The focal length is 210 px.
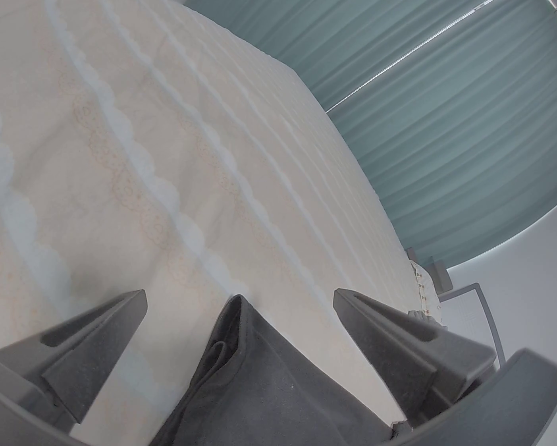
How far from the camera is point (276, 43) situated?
1.242 meters

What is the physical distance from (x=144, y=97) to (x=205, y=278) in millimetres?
148

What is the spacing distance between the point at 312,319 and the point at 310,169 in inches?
9.73

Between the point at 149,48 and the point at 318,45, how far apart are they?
5.147ft

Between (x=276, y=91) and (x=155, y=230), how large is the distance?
461mm

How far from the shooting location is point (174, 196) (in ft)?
0.397

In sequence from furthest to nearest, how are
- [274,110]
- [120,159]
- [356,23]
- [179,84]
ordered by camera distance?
[356,23]
[274,110]
[179,84]
[120,159]

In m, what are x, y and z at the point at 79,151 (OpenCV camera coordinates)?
(-0.108, -0.036, 0.075)

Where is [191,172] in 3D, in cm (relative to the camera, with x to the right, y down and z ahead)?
(-6.4, -3.7, 14.0)

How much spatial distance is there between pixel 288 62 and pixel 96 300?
175.2cm

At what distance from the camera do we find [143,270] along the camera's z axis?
91mm

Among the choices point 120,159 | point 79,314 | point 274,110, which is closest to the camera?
point 79,314

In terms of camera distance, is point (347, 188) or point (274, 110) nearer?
point (274, 110)

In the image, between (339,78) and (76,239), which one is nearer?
(76,239)

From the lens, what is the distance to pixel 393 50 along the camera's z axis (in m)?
1.057

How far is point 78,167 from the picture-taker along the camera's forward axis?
0.240 ft

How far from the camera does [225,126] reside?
0.199 metres

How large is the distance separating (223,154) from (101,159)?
0.358ft

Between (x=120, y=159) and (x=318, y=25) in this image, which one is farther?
(x=318, y=25)

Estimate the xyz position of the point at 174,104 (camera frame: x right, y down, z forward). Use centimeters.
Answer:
(-9.0, -10.5, 14.8)

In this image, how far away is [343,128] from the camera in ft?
4.617

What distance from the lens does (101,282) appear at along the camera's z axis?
0.072 m

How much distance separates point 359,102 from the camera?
1293 millimetres
